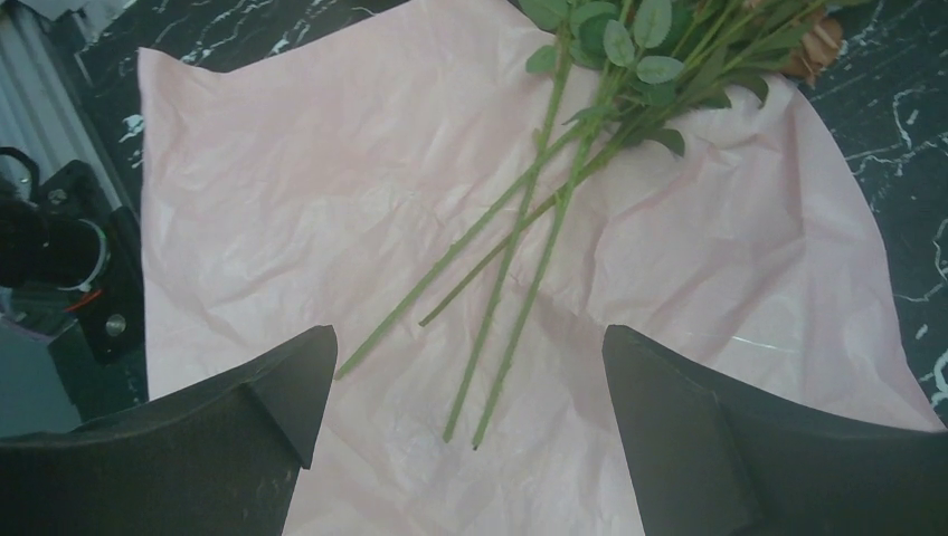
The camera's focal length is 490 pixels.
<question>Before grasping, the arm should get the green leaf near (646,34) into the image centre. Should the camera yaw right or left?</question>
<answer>Right.</answer>
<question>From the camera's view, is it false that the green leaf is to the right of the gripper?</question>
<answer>No.</answer>
